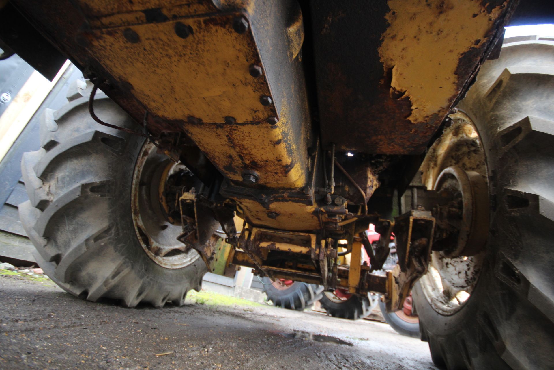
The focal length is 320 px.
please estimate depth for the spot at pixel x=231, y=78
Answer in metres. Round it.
roughly 0.69 metres
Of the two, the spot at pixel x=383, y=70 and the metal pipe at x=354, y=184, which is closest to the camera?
the spot at pixel x=383, y=70
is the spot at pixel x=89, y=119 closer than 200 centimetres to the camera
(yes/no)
yes
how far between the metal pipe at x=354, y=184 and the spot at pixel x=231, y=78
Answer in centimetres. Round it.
roughly 73 centimetres
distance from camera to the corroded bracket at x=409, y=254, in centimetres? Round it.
roughly 132 centimetres
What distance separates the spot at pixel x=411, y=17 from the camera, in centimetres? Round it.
roughly 75 centimetres
